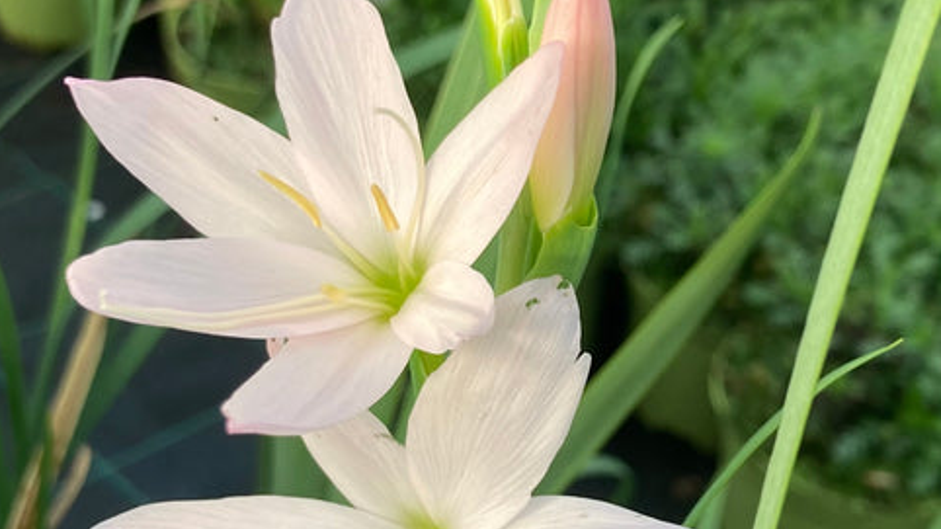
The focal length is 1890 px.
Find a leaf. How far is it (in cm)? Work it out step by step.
Location: (664, 330)
Edges: (539, 490), (813, 123)
Size in the image = √((813 − 539)² + (490 − 123)²) = 458 px
Actual size ≈ 6.5 cm
Depth = focal length × actual size ÷ size in the image = 1890 × 6.5 ÷ 458 = 26.8 cm
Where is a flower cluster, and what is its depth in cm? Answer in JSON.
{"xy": [420, 496], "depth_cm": 19.0}
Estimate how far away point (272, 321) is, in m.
0.18
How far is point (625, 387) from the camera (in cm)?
26.9
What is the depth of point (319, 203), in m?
0.19
